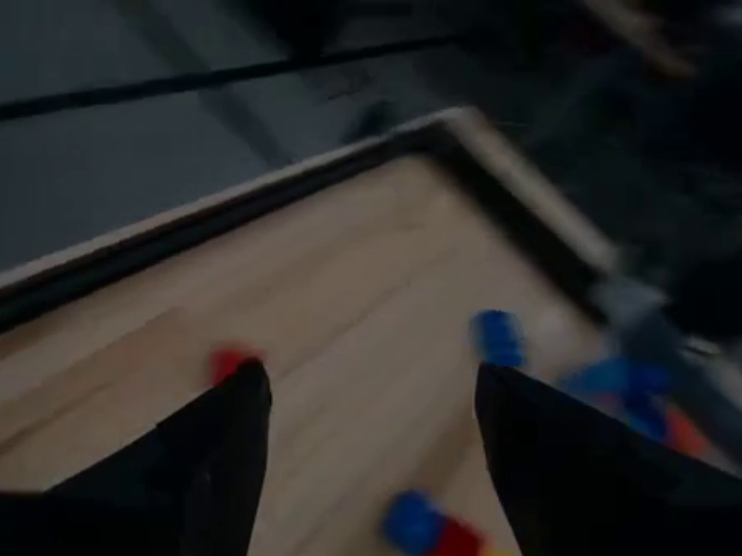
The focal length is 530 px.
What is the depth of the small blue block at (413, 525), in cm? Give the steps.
Real size ≈ 4.1 cm
Opposite edges: (390, 502), (435, 547)
Size in pixels = √((435 - 390)² + (547 - 502)²) = 64 px
Distance from the camera = focal length × real size / size in pixels = 530 × 4.1 / 64 = 34.0 cm
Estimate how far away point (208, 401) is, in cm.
8.4
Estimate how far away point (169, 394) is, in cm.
35.6
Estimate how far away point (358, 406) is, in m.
0.419
